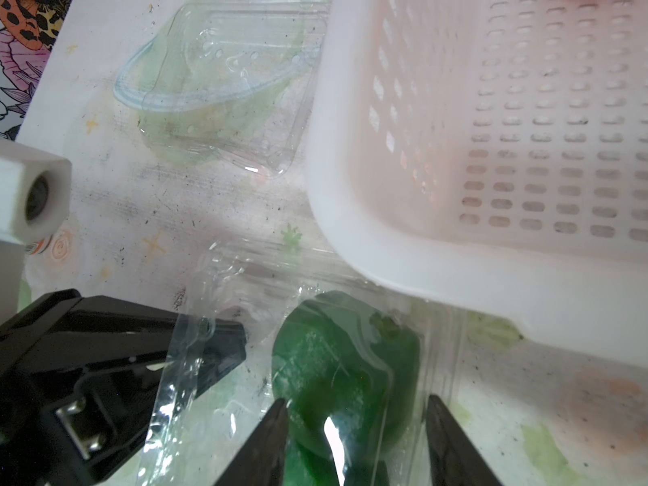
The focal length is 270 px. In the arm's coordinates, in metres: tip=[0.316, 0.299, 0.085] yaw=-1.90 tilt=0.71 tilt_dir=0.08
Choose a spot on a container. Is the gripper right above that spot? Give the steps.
Container: pixel (219, 86)
Going straight down, the gripper lands at: (359, 404)
Gap right in the image ≈ -0.157 m
Gap up in the image ≈ 0.216 m
Image right, in the arm's axes = (cos(yaw), sin(yaw)) = (cos(-1.90), sin(-1.90)) = (-0.323, -0.946)
Image up, in the arm's axes = (-sin(yaw), cos(yaw)) = (0.946, -0.323)
Move = gap right × image right + gap up × image up = -0.157 × (-0.323, -0.946) + 0.216 × (0.946, -0.323) = (0.255, 0.079) m
New position = tip + move = (0.316, 0.299) + (0.255, 0.079) = (0.571, 0.378) m
Length of the move = √(0.255² + 0.079²) = 0.267 m
Lined up (within 0.02 m)? 0.267 ≥ 0.02, so no
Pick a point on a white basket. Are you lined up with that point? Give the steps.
White basket: pixel (529, 146)
Going straight down, the gripper lands at: (359, 404)
Gap right in the image ≈ 0.080 m
Gap up in the image ≈ 0.118 m
Image right, in the arm's axes = (cos(yaw), sin(yaw)) = (cos(-1.90), sin(-1.90)) = (-0.323, -0.946)
Image up, in the arm's axes = (-sin(yaw), cos(yaw)) = (0.946, -0.323)
Move = gap right × image right + gap up × image up = 0.080 × (-0.323, -0.946) + 0.118 × (0.946, -0.323) = (0.086, -0.114) m
New position = tip + move = (0.316, 0.299) + (0.086, -0.114) = (0.402, 0.185) m
Length of the move = √(0.086² + (-0.114)²) = 0.143 m
Lined up (within 0.02 m)? 0.143 ≥ 0.02, so no
